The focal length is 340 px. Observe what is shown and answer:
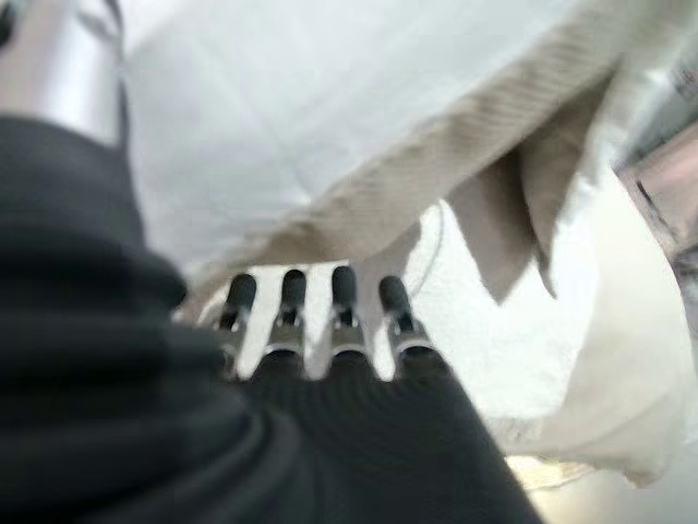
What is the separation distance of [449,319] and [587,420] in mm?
280

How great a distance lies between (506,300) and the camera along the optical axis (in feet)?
1.29

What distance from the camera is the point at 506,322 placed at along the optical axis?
1.307 feet

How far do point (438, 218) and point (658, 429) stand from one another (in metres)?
0.50

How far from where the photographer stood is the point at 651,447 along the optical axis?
20.25 inches

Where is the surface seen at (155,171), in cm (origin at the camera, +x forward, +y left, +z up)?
(22.1, 10.5, 4.2)

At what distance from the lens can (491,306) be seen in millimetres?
387

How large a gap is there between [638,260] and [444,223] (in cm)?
37.3

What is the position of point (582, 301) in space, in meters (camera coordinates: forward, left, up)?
(0.448, -0.325, -0.079)

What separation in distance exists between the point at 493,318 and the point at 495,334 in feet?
0.07

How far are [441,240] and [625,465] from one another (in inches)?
18.36

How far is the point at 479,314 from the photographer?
0.38m

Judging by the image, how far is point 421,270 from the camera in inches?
13.64

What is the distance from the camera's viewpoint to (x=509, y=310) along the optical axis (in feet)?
1.30

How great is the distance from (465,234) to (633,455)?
1.457ft

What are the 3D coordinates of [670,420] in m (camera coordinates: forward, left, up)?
(0.529, -0.514, -0.270)

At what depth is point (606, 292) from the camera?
0.47 meters

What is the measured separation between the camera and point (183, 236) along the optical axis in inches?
8.99
